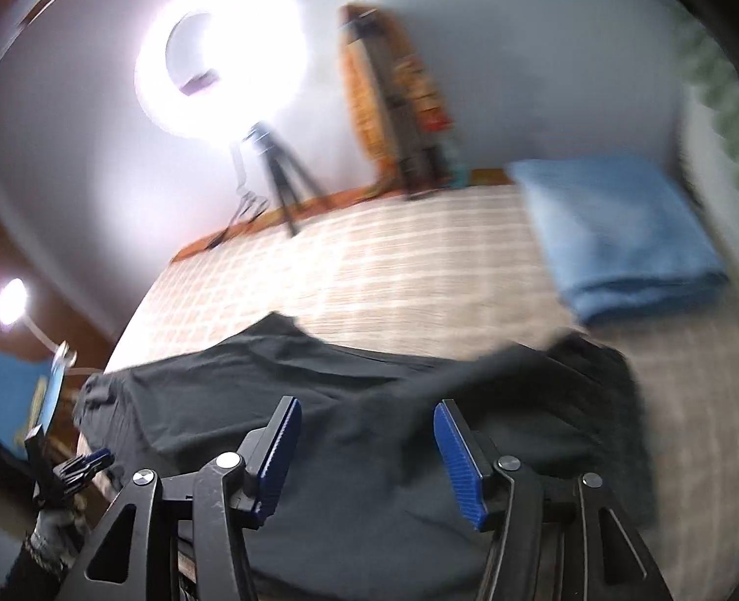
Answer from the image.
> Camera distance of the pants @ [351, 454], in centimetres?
Approx. 23.4 cm.
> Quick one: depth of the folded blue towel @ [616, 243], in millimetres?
Approx. 249 mm.
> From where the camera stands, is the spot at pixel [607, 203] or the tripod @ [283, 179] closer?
The spot at pixel [607, 203].
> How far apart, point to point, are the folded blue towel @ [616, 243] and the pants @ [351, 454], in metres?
Approx. 0.350 m.
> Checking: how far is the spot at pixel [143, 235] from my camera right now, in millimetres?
Approx. 752 mm.
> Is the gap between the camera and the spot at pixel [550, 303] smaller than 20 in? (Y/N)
Y.
